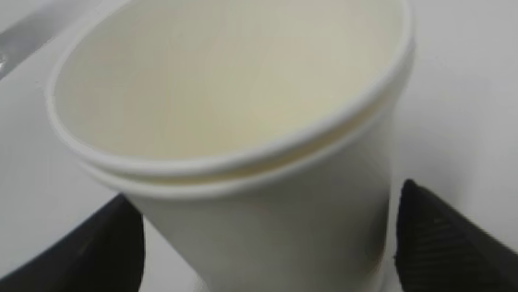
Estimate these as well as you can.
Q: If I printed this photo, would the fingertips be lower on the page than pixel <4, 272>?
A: No.
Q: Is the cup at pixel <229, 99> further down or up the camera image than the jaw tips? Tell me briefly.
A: The cup at pixel <229, 99> is further up in the camera image.
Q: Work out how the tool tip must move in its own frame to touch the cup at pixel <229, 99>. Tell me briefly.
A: Looks like 1.1 centimeters left, 2.4 centimeters up and 2.5 centimeters forward.
